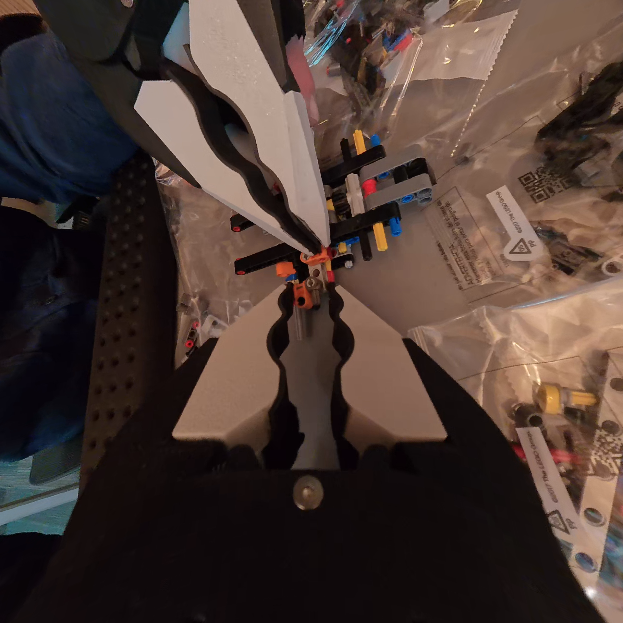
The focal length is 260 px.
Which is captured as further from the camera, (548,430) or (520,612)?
(548,430)

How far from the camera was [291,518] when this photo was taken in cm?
4.6

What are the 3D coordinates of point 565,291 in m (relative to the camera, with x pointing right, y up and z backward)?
(0.110, 0.009, -0.113)

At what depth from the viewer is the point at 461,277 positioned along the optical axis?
0.446ft

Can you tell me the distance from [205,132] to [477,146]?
139 mm

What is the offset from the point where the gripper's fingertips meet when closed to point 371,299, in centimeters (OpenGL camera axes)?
(3.5, -0.8, -0.3)

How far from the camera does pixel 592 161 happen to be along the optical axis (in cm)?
11.2

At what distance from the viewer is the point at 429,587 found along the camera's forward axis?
39mm

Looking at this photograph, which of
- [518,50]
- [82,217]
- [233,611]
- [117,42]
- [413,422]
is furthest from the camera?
[82,217]

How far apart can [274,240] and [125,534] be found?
17.8cm

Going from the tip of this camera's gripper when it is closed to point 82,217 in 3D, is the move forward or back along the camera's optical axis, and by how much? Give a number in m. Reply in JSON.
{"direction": "forward", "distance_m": 0.336}

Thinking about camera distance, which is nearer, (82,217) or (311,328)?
(311,328)

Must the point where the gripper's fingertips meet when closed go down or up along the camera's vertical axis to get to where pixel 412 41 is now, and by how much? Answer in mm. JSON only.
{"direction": "up", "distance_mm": 158}

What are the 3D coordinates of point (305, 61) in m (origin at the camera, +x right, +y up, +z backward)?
(-0.003, 0.124, -0.129)

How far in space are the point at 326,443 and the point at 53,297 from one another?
1.131ft

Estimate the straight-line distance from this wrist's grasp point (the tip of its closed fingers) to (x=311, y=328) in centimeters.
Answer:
3.1

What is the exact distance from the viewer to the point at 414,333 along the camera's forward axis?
141 millimetres

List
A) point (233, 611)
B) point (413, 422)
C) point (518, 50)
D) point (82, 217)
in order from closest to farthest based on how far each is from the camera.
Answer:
1. point (233, 611)
2. point (413, 422)
3. point (518, 50)
4. point (82, 217)

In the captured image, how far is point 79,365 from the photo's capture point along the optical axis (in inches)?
13.27

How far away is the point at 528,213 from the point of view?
122 millimetres

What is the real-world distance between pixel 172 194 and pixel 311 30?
18.5 centimetres

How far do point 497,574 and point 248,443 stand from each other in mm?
52

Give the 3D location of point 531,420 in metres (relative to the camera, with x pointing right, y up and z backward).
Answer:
(0.090, -0.044, -0.107)

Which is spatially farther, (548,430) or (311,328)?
(311,328)

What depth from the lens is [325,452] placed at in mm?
151

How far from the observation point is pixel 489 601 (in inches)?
1.50

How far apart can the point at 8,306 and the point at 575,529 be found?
471 millimetres
